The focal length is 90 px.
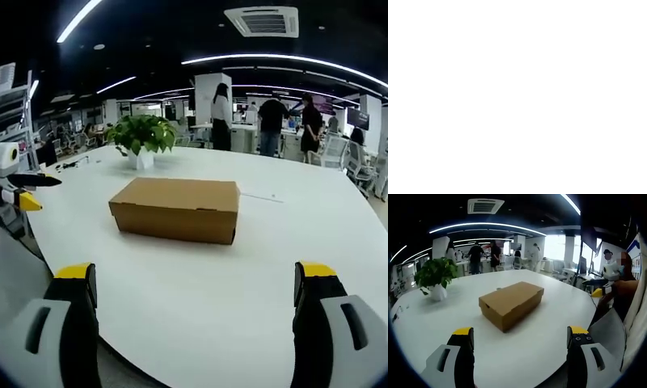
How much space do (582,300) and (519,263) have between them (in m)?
2.702

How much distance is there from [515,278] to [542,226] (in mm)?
4905

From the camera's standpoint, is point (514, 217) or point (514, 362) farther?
point (514, 217)

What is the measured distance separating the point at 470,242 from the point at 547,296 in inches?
264.88

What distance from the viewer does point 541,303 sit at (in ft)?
1.582

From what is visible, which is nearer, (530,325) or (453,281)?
(530,325)

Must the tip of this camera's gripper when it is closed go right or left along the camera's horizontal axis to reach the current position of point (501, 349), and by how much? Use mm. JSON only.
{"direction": "left", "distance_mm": 57}

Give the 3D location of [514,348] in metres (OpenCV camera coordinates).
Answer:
(-0.019, 0.187, 0.228)

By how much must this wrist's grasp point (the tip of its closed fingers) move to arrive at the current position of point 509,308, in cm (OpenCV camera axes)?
(-3.4, 1.0, 16.1)

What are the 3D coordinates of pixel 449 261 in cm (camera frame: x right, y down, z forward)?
(-51.1, -20.8, 43.7)

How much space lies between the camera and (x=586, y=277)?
86.9 centimetres

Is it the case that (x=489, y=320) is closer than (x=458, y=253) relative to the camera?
Yes

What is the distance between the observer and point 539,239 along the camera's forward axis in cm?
529.0

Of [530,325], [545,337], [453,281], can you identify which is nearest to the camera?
[545,337]

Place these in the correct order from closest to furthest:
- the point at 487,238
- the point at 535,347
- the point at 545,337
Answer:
1. the point at 535,347
2. the point at 545,337
3. the point at 487,238

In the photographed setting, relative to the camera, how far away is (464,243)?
14.870 ft

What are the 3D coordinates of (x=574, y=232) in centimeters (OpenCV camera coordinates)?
(283.9, -307.1, 304.6)

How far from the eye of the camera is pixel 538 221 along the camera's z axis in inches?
131.48

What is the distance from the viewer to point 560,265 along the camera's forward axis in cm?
281.9

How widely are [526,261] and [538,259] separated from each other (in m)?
0.621

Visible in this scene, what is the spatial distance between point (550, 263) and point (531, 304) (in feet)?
15.758

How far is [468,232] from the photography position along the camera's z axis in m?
3.764

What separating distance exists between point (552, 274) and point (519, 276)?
91.23 inches

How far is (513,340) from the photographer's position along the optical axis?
260 mm

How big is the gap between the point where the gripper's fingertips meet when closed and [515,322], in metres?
0.226

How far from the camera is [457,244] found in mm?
4229

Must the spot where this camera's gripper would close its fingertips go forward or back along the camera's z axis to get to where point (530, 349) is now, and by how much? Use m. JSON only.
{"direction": "forward", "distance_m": 0.104}
